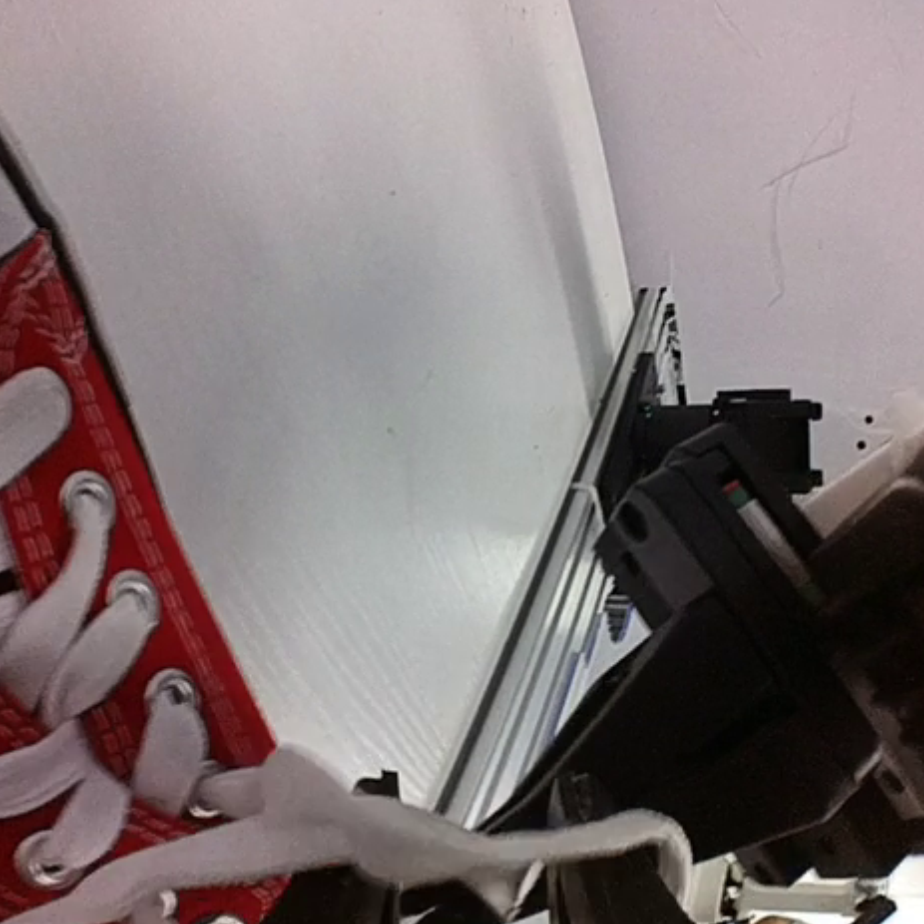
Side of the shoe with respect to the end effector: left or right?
It's left for the shoe.
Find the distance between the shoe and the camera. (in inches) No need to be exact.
I'd estimate 3 inches.
